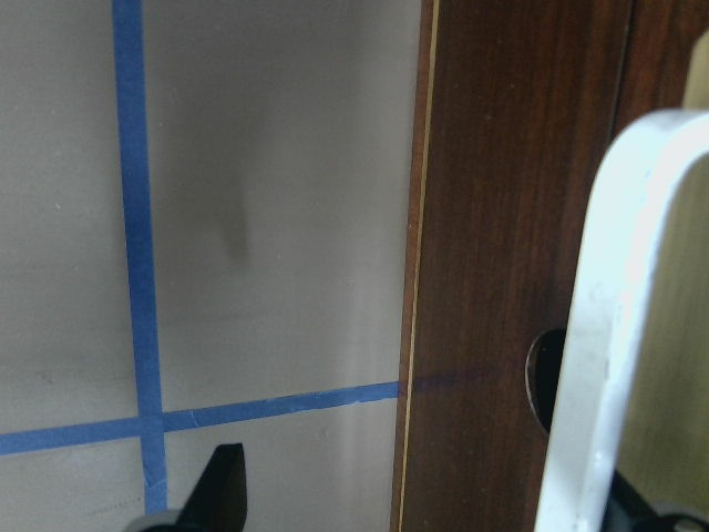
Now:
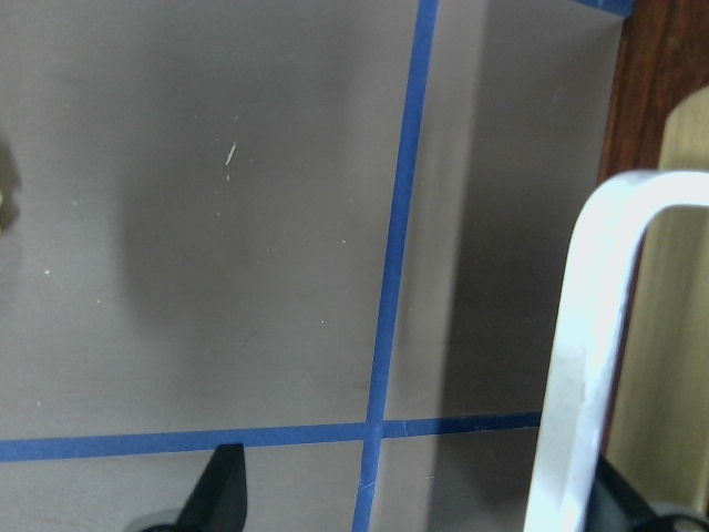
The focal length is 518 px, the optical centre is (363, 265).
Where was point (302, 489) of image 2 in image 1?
[67, 497]
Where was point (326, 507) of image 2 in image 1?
[104, 512]
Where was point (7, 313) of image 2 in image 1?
out of view
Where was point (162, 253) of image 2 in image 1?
out of view
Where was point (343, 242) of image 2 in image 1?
[55, 208]
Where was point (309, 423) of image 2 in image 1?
[59, 425]
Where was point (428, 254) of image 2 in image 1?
[183, 216]
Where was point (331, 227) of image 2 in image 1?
[33, 190]
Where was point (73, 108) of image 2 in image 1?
out of view
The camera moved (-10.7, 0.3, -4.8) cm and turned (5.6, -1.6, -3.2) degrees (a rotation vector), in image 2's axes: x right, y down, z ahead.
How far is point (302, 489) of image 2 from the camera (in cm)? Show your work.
Same point in image 1: (67, 497)
Lens distortion: small
With the camera's turn undone = (67, 497) rotated by (-5.6, 1.6, 3.2) degrees = (58, 539)
Parallax in x = 58 − 302 = -244 px
Pixels from centre = 58 − 363 = -305 px
Depth = (focal length × move right − pixels from centre × move ahead) / parallax = (518 × (-10.7) − (-305) × (-4.8)) / (-244) = (-5542.6 − 1464) / (-244) = -7006.6 / (-244) = 28.7 cm
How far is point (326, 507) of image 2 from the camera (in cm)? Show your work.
Same point in image 1: (104, 512)
Lens distortion: small
With the camera's turn undone = (104, 512) rotated by (-5.6, 1.6, 3.2) degrees = (94, 558)
Parallax in x = 94 − 326 = -232 px
Pixels from centre = 94 − 363 = -269 px
Depth = (focal length × move right − pixels from centre × move ahead) / parallax = (518 × (-10.7) − (-269) × (-4.8)) / (-232) = (-5542.6 − 1291.2) / (-232) = -6833.8 / (-232) = 29.5 cm
